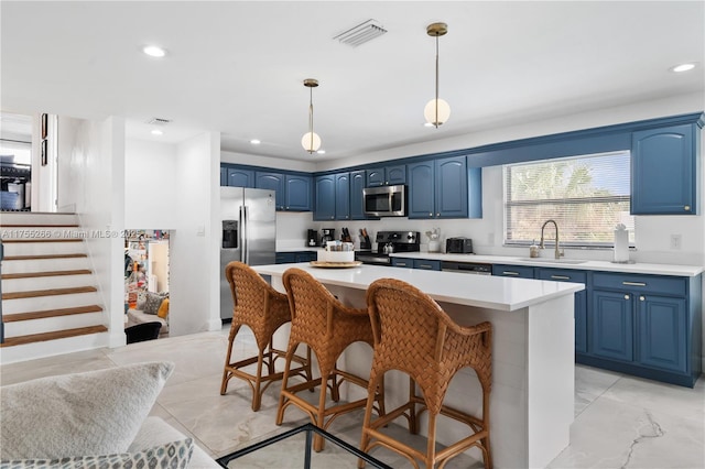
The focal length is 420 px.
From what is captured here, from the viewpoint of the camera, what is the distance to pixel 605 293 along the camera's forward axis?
142 inches

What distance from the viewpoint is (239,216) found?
568 centimetres

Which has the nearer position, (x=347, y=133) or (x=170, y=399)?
(x=170, y=399)

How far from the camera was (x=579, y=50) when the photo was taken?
276cm

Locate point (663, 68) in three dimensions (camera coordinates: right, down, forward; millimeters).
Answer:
(2265, -1207, 3068)

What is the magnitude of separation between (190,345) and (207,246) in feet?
4.04

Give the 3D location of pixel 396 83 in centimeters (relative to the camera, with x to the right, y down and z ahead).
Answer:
(35, -121, 337)

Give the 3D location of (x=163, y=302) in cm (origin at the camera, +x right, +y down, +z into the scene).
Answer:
(-280, 100, 625)

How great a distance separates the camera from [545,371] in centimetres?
212

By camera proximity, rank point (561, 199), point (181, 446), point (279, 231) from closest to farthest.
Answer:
point (181, 446), point (561, 199), point (279, 231)

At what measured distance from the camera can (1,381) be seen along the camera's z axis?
11.0 ft

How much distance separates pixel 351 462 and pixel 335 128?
3.60 meters

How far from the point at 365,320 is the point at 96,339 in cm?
334

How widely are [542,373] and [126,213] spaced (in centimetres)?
529

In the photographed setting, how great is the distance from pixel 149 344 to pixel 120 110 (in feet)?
7.87

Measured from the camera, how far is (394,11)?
2.29 m

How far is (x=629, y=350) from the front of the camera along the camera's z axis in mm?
3479

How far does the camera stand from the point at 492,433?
2.11 metres

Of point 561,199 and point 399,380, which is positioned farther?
point 561,199

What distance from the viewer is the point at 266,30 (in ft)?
8.23

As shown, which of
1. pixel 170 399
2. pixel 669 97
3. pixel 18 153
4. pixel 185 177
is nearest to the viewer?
pixel 170 399

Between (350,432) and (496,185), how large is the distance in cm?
356

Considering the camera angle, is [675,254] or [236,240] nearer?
[675,254]
